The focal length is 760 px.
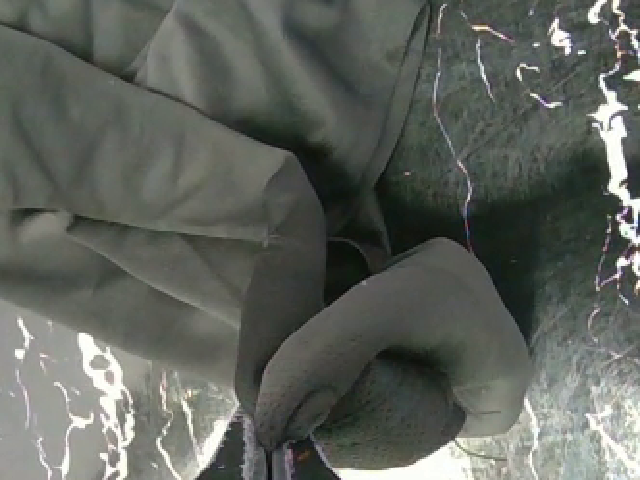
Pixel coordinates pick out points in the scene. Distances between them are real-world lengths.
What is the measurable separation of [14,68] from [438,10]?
9.22 inches

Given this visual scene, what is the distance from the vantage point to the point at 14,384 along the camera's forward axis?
0.454 m

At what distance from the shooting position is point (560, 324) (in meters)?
0.322

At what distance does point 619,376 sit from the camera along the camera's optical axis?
31.4 cm

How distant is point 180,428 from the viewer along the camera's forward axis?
1.337 feet

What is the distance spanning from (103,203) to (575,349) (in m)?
0.238

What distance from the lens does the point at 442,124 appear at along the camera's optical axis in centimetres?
33.3

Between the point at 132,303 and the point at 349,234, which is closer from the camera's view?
the point at 349,234

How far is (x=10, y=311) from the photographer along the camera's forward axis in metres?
0.449

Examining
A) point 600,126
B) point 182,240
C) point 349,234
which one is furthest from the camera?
point 182,240

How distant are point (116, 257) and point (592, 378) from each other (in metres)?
0.239

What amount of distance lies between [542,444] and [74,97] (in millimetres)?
287

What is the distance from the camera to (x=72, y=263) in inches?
16.63

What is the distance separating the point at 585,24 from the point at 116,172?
223 mm

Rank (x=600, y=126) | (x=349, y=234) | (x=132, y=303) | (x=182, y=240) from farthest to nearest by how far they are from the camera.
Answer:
(x=132, y=303) > (x=182, y=240) > (x=349, y=234) > (x=600, y=126)

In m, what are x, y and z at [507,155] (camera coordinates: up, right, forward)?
(0.034, 0.077, 0.324)

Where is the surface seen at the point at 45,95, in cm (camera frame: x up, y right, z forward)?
(7.7, -14.7, 40.6)

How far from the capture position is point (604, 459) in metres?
0.319

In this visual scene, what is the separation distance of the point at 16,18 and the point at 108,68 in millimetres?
69

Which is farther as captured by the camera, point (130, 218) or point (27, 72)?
point (27, 72)

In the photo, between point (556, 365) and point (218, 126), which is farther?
point (218, 126)

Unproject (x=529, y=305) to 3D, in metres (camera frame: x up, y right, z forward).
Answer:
(-0.029, 0.089, 0.326)

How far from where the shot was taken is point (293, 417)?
13.2 centimetres
